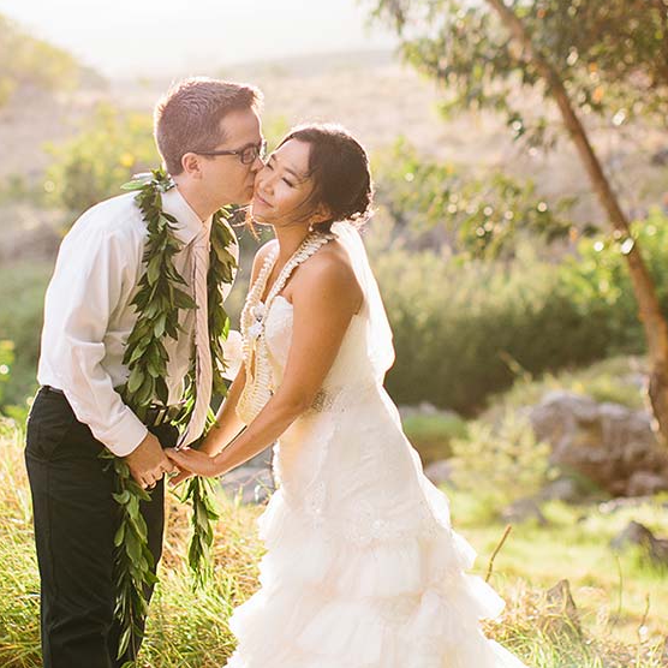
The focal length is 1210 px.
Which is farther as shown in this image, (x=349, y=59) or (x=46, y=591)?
(x=349, y=59)

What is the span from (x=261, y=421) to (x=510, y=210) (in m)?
5.11

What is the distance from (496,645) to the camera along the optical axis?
3.57m

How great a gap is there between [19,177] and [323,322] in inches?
1056

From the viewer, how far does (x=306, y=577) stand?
11.2 ft

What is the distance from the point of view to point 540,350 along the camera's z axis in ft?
50.9

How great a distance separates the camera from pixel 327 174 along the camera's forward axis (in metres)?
3.33

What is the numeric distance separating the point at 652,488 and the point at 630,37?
5.70 meters

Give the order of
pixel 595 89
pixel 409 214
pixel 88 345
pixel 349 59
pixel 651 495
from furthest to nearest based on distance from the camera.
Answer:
pixel 349 59
pixel 409 214
pixel 651 495
pixel 595 89
pixel 88 345

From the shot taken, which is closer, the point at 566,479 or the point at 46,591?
the point at 46,591

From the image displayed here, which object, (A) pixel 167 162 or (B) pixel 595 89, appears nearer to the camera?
(A) pixel 167 162

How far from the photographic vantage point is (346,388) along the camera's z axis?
11.3 ft

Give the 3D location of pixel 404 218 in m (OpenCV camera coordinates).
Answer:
(1.13, -1.87, 19.45)

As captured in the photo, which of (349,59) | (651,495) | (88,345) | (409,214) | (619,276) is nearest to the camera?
(88,345)

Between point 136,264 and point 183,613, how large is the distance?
1.91 m

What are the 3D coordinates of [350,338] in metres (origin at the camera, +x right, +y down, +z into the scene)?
(0.05, 0.01, 3.45)

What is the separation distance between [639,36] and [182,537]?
4.46 m

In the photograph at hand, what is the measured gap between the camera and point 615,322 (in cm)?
1526

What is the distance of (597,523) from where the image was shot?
1010 cm

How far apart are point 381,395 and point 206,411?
55 cm

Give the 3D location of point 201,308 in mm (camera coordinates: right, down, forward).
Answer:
(-397, -77, 3612)

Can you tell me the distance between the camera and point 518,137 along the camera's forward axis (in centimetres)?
747

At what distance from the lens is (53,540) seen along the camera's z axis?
11.4 ft
